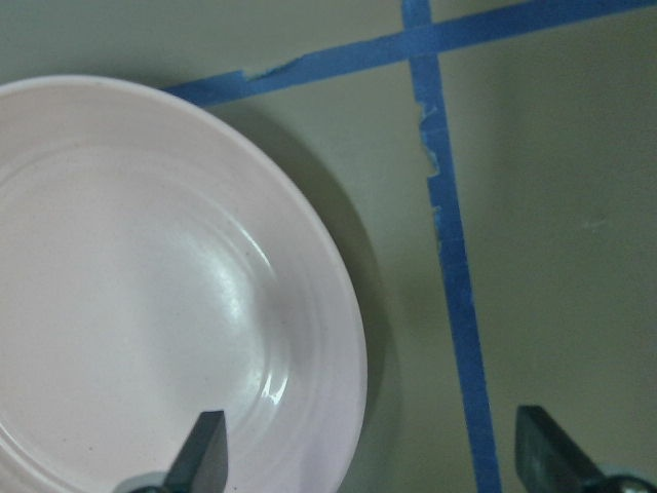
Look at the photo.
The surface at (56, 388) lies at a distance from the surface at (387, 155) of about 0.169 metres.
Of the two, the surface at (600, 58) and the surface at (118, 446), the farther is the surface at (118, 446).
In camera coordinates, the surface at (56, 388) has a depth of 0.203 metres.
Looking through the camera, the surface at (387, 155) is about 0.172 metres away.
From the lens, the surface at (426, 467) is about 0.194 metres away.
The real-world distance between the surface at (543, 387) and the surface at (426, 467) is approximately 0.057 metres.
